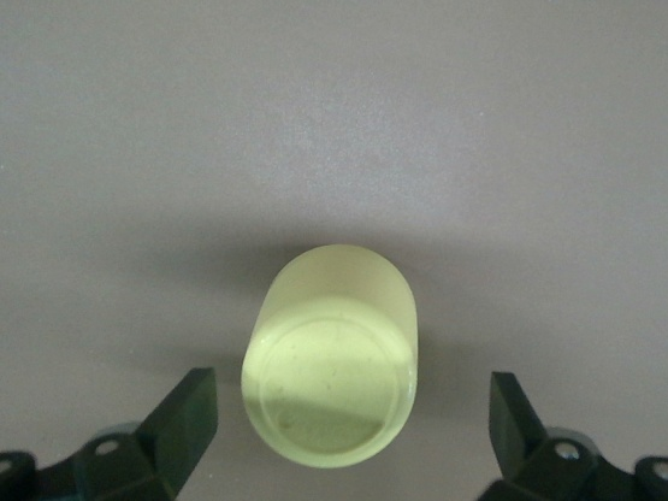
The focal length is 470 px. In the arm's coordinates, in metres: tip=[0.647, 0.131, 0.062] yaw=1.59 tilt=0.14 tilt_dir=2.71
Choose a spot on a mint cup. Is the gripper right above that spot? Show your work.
Mint cup: pixel (330, 363)
Spot straight below the gripper: (357, 383)
Error right in the image ≈ -0.009 m
Error up in the image ≈ 0.013 m
Image right, in the arm's axes = (cos(yaw), sin(yaw)) = (cos(1.59), sin(1.59)) = (-0.019, 1.000)
Image up, in the arm's axes = (-sin(yaw), cos(yaw)) = (-1.000, -0.019)
Move = error right × image right + error up × image up = -0.009 × (-0.019, 1.000) + 0.013 × (-1.000, -0.019) = (-0.013, -0.009) m
Goal = tip + move = (0.647, 0.131) + (-0.013, -0.009) = (0.634, 0.122) m
Distance to move = √((-0.013)² + (-0.009)²) = 0.016 m
Lined up (within 0.02 m)? 0.016 < 0.02, so yes
